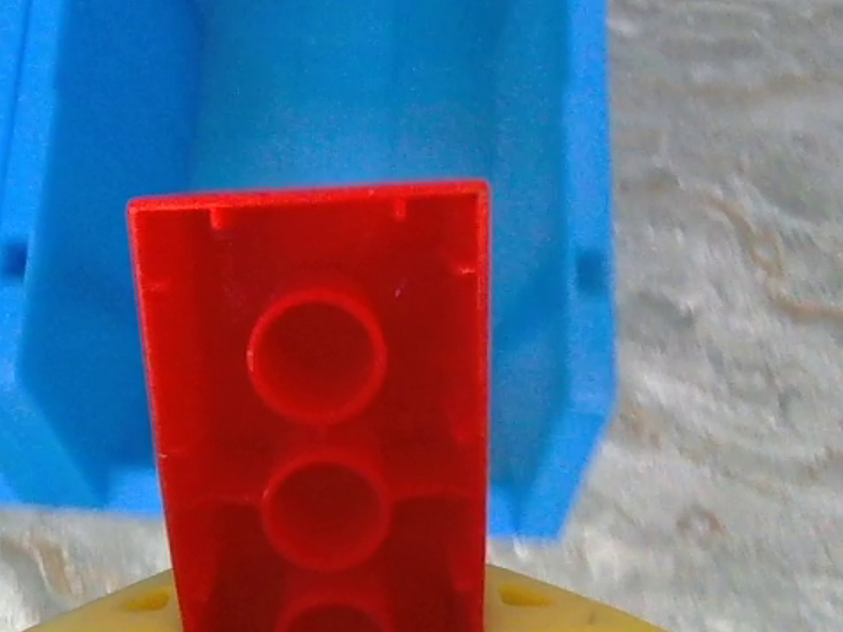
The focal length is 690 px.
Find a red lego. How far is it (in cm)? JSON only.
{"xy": [316, 316], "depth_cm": 6.1}
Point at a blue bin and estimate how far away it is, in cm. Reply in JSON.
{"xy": [202, 50], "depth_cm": 29.8}
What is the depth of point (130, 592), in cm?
8.2
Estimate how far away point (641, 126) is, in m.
0.279
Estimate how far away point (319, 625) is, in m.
0.067
